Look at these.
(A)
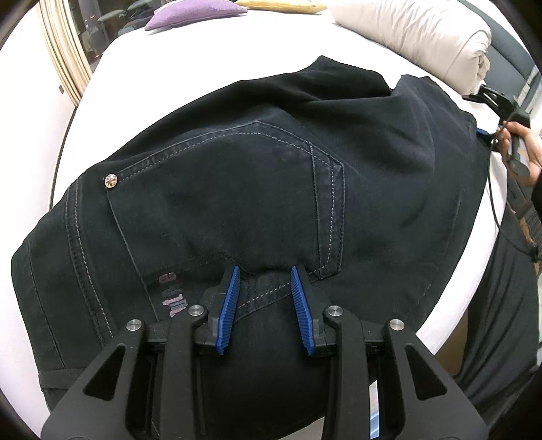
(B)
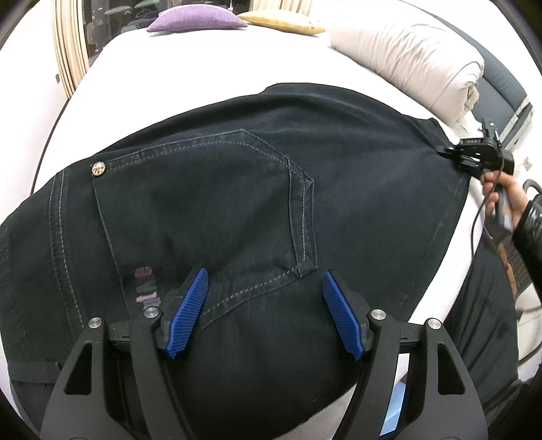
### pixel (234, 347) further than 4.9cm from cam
Yes

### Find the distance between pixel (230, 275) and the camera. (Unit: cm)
About 11.7cm

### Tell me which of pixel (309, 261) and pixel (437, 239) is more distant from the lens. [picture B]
Pixel (437, 239)

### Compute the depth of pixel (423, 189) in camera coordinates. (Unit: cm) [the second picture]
About 17.6cm

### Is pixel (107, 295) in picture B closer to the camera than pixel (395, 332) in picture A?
No

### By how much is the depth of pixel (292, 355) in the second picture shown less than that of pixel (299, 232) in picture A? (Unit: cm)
3.4cm

